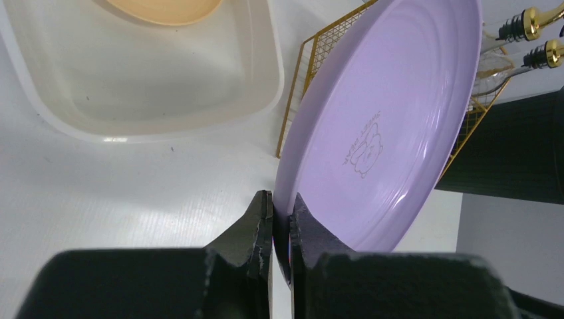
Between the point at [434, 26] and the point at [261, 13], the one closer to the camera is the point at [434, 26].
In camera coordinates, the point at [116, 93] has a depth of 34.2 cm.
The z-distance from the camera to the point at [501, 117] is 54.7 cm.
